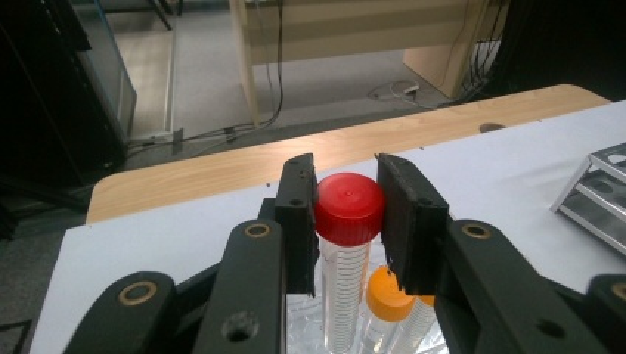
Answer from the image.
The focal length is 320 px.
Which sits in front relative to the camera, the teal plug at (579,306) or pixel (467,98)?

I can't spot any teal plug.

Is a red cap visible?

yes

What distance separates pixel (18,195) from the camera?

Around 3.9 feet.

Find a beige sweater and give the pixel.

I can't find the beige sweater in this picture.

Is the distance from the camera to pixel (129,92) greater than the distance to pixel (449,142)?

yes

